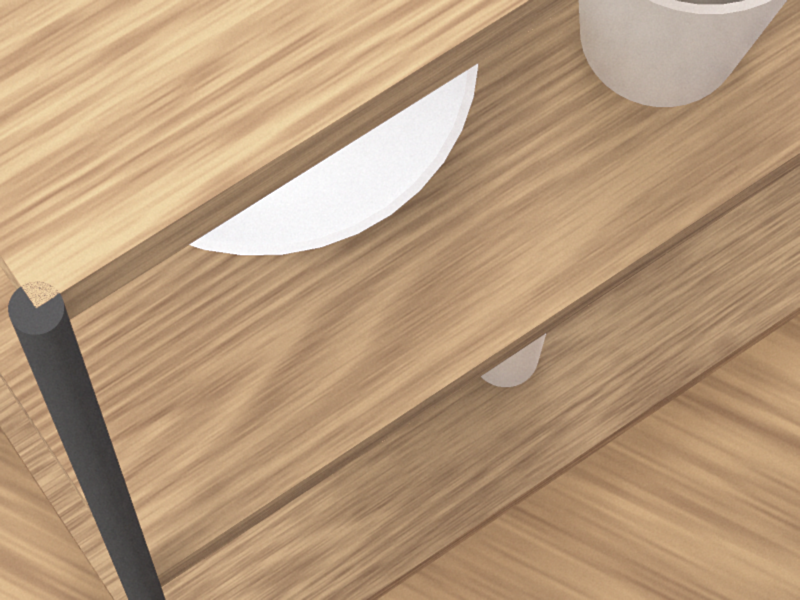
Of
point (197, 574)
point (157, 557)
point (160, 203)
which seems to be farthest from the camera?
point (197, 574)

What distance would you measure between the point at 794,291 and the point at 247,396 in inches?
15.34

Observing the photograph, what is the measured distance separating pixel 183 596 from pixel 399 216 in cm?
30.3

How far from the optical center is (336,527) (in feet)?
3.40

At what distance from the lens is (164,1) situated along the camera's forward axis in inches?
19.60

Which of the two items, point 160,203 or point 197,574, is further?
point 197,574

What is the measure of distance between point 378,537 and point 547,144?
0.967ft

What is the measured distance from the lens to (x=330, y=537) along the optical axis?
40.81 inches

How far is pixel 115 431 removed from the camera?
0.76 meters

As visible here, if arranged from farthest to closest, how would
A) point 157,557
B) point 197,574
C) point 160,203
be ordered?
point 197,574, point 157,557, point 160,203

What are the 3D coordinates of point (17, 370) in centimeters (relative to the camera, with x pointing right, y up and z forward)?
(-12.3, -2.3, 76.4)

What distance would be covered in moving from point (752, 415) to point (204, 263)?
0.38 meters

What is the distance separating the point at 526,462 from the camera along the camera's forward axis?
104.9cm

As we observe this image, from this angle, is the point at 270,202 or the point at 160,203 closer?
the point at 160,203

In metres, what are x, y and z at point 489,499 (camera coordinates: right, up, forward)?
(0.039, -0.087, 1.044)

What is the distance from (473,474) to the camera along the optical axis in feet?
3.44

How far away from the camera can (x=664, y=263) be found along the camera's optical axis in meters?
1.08

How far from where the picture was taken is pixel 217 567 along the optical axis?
1031 millimetres

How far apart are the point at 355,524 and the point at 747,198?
0.30m

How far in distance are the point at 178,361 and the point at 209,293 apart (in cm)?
2.5

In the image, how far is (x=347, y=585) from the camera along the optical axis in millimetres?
1030

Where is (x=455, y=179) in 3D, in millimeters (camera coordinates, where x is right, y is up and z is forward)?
(18, 40, 789)
